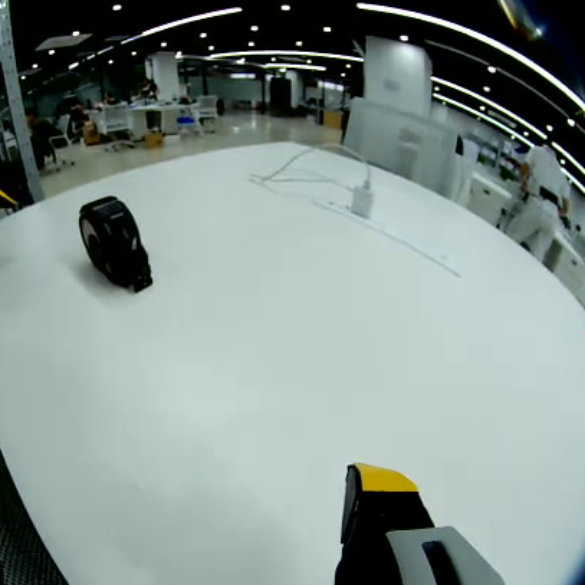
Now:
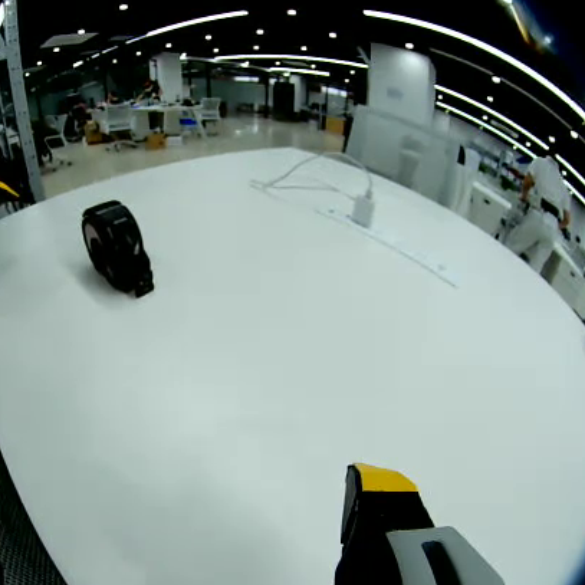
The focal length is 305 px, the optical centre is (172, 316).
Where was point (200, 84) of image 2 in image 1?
[196, 82]
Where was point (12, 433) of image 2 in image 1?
[11, 431]
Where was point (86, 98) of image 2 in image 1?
[83, 99]
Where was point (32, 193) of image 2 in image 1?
[31, 194]
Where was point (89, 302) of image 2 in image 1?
[88, 298]
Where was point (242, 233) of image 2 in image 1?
[241, 226]
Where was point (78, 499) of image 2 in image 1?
[78, 497]
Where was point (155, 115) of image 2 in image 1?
[153, 115]
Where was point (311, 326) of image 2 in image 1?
[312, 317]
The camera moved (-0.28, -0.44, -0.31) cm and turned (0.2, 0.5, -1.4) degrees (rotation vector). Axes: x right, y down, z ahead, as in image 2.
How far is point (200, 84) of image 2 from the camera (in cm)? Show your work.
Match in image 1: (196, 82)
Lens distortion: too large to triangulate
Depth: about 437.0 cm
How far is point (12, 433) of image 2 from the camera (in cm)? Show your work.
Match in image 1: (11, 431)
Lens distortion: too large to triangulate
Depth: about 19.6 cm
